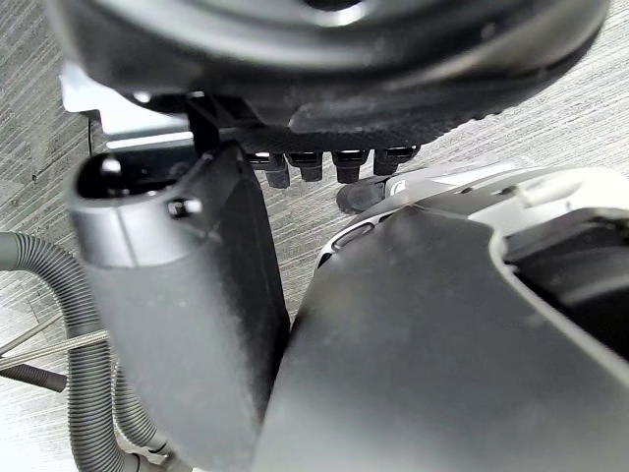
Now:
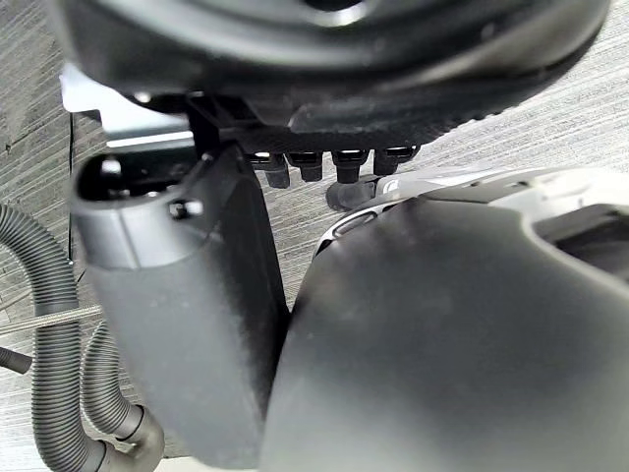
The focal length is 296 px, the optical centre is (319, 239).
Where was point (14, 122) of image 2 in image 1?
[38, 153]
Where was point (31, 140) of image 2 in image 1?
[55, 168]
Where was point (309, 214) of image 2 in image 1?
[321, 220]
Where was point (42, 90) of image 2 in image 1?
[61, 121]
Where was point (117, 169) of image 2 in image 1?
on the gripper
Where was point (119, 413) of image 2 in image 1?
[150, 426]
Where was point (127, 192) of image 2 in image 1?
on the gripper
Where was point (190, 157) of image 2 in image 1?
on the gripper
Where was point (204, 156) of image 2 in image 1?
on the gripper
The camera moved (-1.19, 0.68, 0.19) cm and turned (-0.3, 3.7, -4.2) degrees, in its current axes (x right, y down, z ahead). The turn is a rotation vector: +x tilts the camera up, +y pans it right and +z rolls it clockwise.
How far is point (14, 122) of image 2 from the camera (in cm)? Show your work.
Same point in image 1: (38, 153)
Lens distortion: too large to triangulate
Depth: about 79.9 cm
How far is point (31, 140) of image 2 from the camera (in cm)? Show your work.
Same point in image 1: (55, 168)
Lens distortion: small
Without the rotation = (55, 168) rotated by (0.3, -3.7, 4.2) degrees = (25, 141)
Shift in x = 25 - 31 = -6 px, too small to triangulate
Depth: about 79.6 cm
